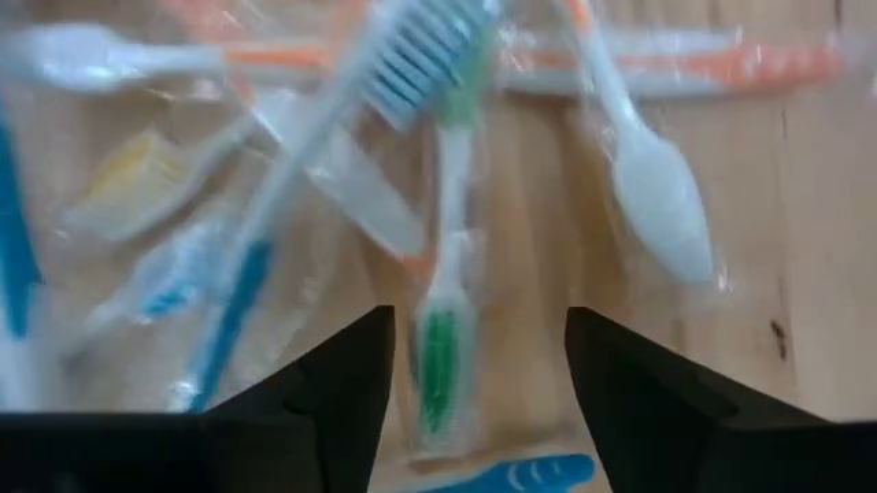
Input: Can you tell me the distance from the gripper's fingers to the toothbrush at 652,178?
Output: 2.0 inches
